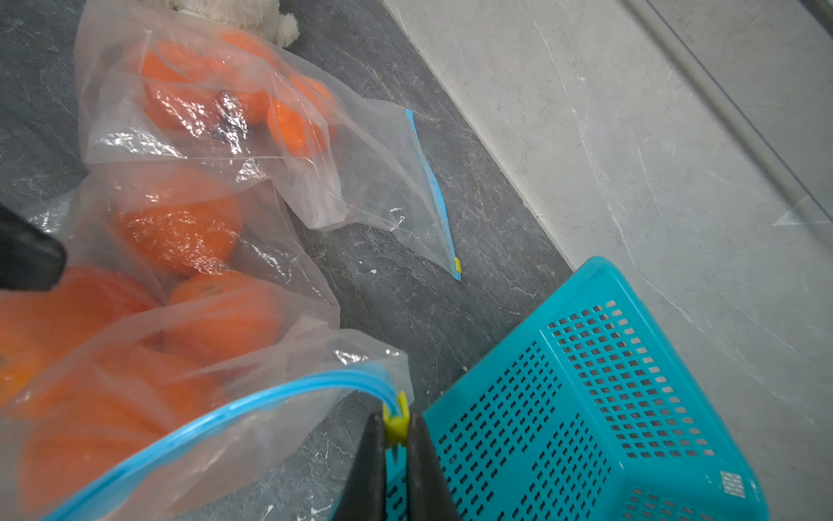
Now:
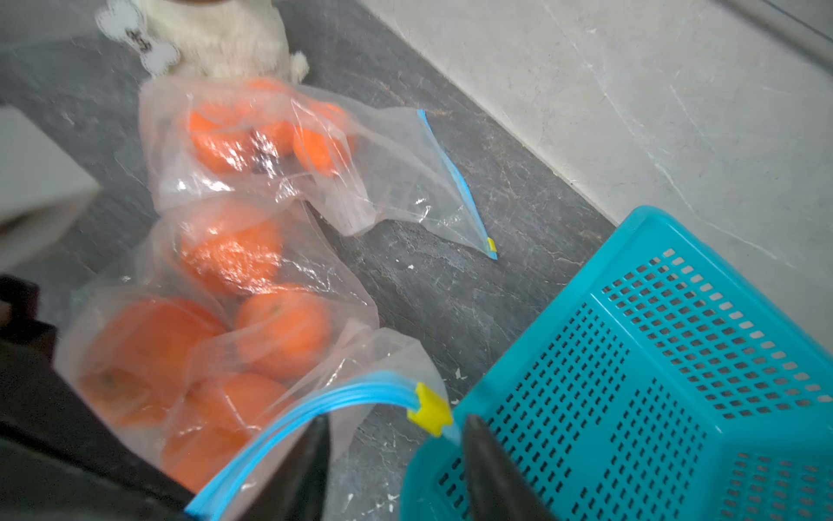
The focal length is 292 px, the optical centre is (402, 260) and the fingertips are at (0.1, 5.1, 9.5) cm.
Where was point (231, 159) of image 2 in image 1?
[188, 121]
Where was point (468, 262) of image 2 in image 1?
[431, 276]
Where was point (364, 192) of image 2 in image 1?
[338, 189]
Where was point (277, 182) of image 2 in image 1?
[240, 159]
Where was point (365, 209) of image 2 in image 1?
[336, 206]
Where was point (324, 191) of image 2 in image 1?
[294, 174]
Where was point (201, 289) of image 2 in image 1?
[135, 258]
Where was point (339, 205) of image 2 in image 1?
[308, 192]
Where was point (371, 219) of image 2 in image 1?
[341, 217]
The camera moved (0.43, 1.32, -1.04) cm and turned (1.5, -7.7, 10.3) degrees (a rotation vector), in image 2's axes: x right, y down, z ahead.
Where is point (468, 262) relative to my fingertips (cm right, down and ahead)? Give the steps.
In image 1: (431, 276)
Lens distortion: small, but non-square pixels can throw off triangulation
Depth by eye: about 33.5 cm
Right of the camera = (x - centre x) * depth / focal length = (468 - 402) * 33.5 / 292 = 7.6 cm
Down from the camera = (y - centre y) * depth / focal length = (262 - 260) * 33.5 / 292 = 0.2 cm
Offset = (right, down, depth) - fingertips = (7.6, 0.2, 33.5) - (0.1, 5.1, 9.5) = (7.5, -4.9, 24.0) cm
Between the fingers? no
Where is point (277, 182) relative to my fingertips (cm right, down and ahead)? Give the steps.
In image 1: (240, 159)
Lens distortion: small, but non-square pixels can throw off triangulation
Depth by eye: about 27.8 cm
Right of the camera: about -11.9 cm
Down from the camera: about -7.0 cm
Offset = (right, down, depth) - fingertips = (-11.9, -7.0, 27.8) - (0.1, 5.1, 9.5) = (-12.0, -12.1, 18.3) cm
Between the fingers? no
